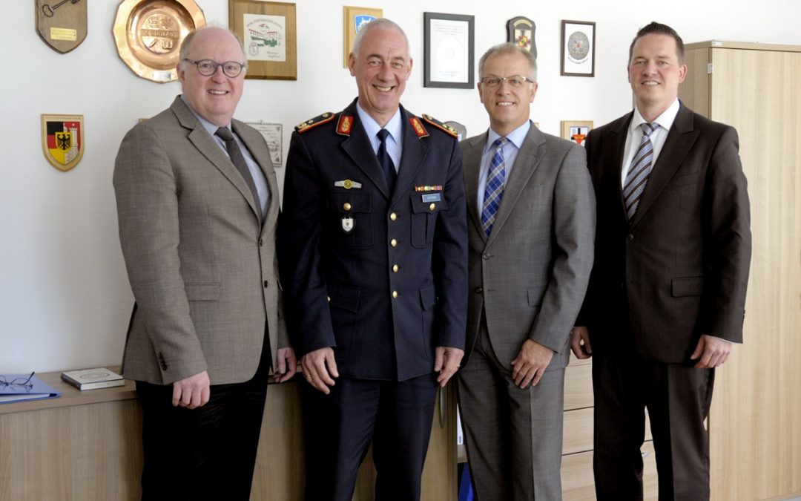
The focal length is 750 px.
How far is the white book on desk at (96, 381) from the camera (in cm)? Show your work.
Edge pixels: (64, 381), (121, 375)
Real size ~ 17.3 cm
Size in the image = sqrt((121 - 64)**2 + (381 - 375)**2) = 57 px
Distance = focal length * real size / size in the image = 750 * 17.3 / 57 = 227.6 cm
